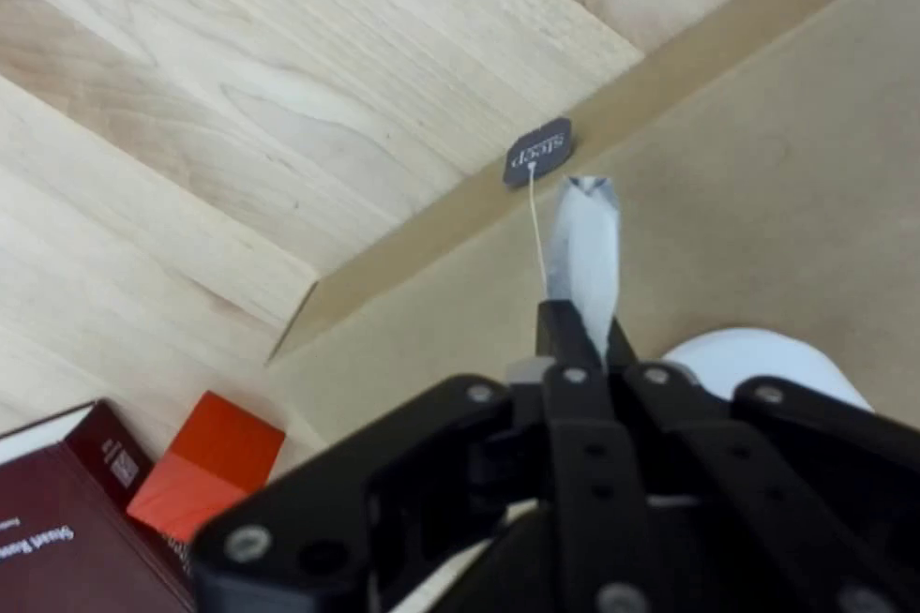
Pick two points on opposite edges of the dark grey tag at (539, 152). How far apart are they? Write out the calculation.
Real size ~ 3.3 cm
Opposite edges: (503, 172), (574, 134)
Apparent size = sqrt((574 - 503)**2 + (172 - 134)**2) = 81 px
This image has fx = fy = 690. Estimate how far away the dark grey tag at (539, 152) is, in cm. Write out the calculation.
Depth = focal length * real size / apparent size = 690 * 3.3 / 81 = 28.1 cm
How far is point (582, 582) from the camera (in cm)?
7.2
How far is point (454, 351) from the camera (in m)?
0.255
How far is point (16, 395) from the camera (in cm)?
38.6
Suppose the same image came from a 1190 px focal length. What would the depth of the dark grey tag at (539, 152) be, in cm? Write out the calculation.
Depth = focal length * real size / apparent size = 1190 * 3.3 / 81 = 48.5 cm
